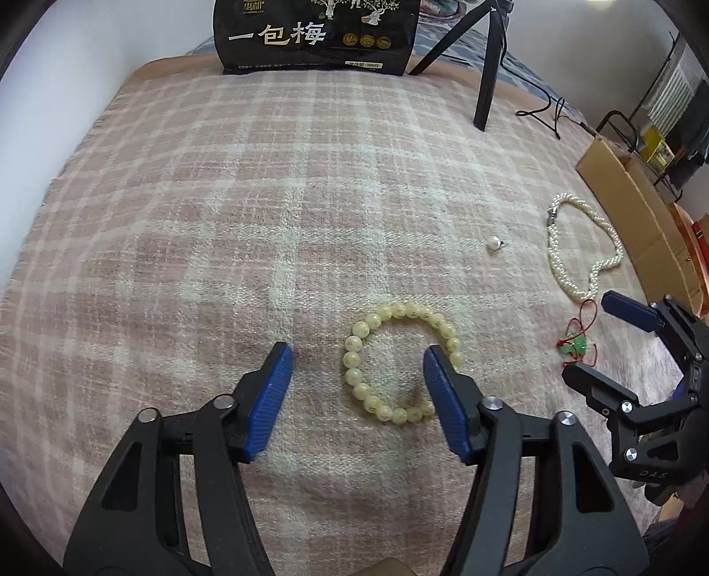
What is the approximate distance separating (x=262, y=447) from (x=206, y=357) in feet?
0.200

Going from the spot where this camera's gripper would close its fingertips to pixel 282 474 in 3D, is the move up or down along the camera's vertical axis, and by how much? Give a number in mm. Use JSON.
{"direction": "down", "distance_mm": 51}

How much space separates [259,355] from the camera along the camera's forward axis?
0.116 m

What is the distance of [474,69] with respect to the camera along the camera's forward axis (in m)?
0.393

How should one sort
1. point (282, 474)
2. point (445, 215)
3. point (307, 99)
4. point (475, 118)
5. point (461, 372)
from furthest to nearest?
point (475, 118)
point (307, 99)
point (445, 215)
point (461, 372)
point (282, 474)

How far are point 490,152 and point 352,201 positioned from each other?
16.0 centimetres

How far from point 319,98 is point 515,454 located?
0.283 metres

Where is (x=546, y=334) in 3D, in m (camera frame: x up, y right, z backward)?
(-0.035, 0.122, -0.141)

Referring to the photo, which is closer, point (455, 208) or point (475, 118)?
point (455, 208)

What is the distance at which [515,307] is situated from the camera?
14.6 cm

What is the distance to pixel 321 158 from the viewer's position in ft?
0.578

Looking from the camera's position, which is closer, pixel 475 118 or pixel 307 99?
pixel 307 99

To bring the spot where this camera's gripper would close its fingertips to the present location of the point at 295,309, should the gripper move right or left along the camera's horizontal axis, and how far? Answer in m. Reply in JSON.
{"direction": "left", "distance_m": 0.029}

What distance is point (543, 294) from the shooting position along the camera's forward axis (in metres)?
0.154

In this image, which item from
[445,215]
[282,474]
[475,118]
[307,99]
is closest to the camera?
[282,474]

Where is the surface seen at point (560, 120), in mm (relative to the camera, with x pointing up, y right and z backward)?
(296, 381, -334)

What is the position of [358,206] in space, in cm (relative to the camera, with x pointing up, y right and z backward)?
(4.4, 0.2, -16.1)

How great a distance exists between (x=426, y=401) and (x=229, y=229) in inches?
5.43

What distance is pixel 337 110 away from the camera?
209 millimetres

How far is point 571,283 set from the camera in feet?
0.516

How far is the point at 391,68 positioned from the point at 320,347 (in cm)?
32.5

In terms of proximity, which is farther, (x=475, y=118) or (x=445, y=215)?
(x=475, y=118)

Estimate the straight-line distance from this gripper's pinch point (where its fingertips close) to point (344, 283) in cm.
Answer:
3.4

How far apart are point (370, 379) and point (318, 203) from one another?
10.3cm

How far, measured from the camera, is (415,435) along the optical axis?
11.0 cm

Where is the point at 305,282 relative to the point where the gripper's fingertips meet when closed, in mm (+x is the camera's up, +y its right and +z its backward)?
(34, -25, -5)

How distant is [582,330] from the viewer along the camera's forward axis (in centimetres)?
14.5
